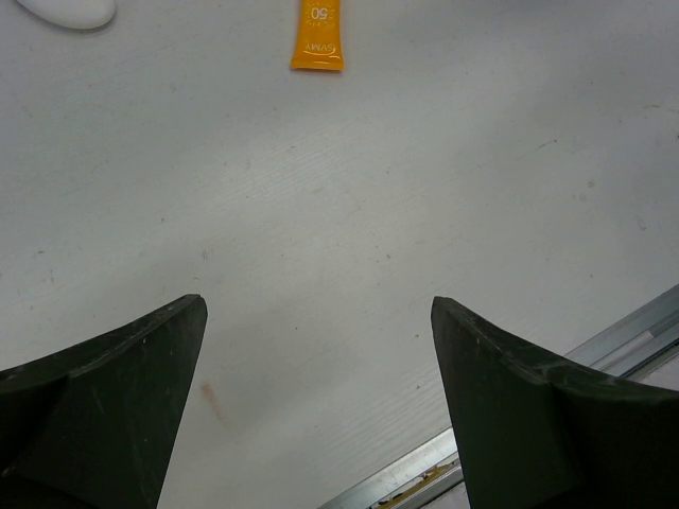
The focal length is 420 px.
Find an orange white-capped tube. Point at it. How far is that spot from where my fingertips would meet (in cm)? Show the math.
Where the fingertips would meet: at (316, 305), depth ≈ 14.9 cm
Orange white-capped tube: at (319, 42), depth ≈ 35.8 cm
Ahead = object depth − fingertip depth = 35.8 − 14.9 = 20.9 cm
Right of the fingertips ≈ -0.5 cm
Down from the fingertips ≈ -20.4 cm
Distance = √(ahead² + right² + down²) = √(20.9² + (-0.5)² + (-20.4)²) = 29.2 cm
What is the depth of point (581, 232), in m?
0.346
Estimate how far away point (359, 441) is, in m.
0.302
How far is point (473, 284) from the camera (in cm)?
33.2
